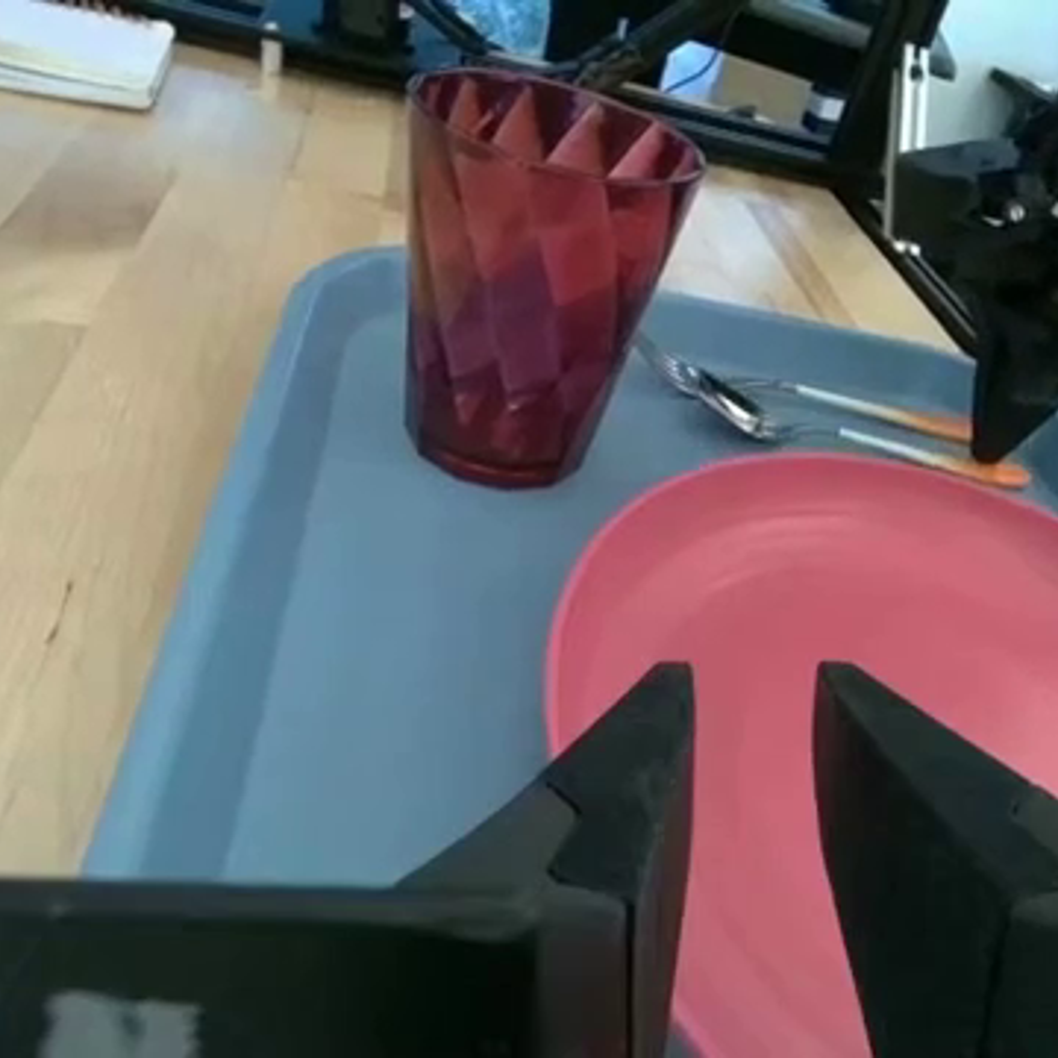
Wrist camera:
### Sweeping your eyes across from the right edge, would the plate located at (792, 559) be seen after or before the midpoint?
before

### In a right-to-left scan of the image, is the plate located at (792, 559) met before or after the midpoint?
before

